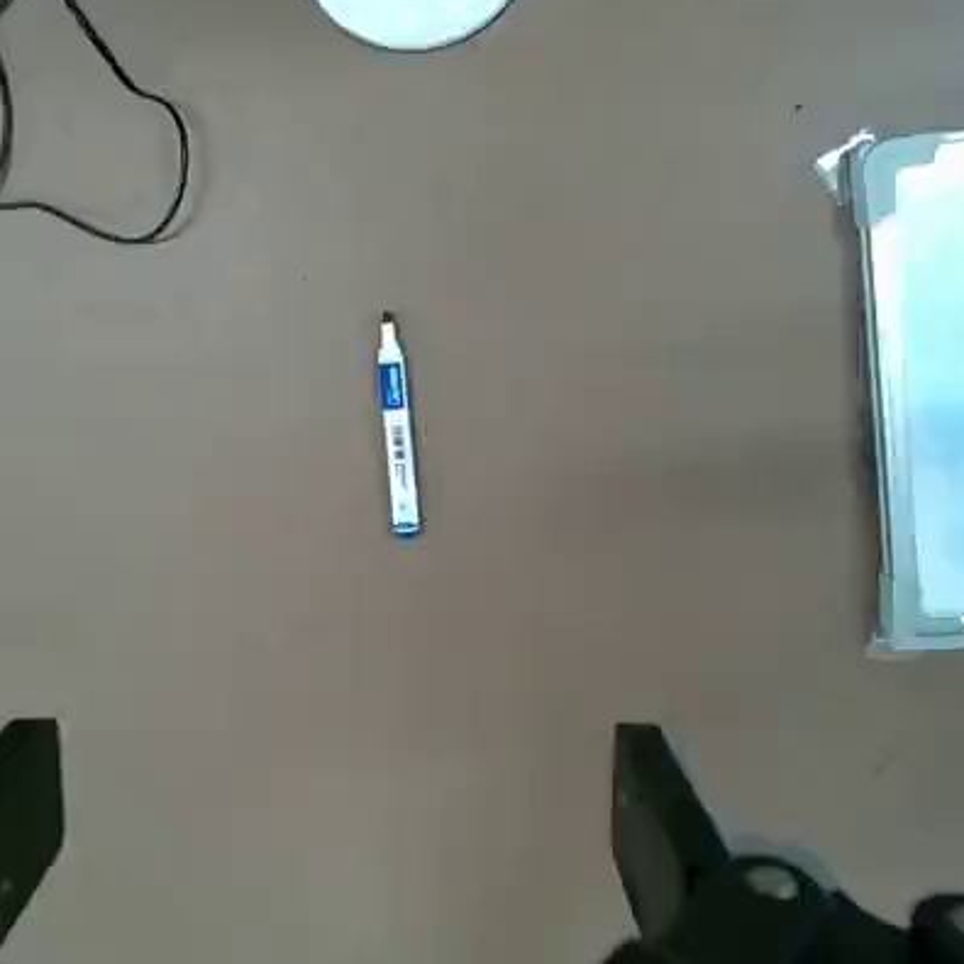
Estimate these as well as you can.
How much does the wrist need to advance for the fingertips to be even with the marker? Looks like 41.9 cm.
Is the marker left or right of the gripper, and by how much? From here, 0.2 cm to the right.
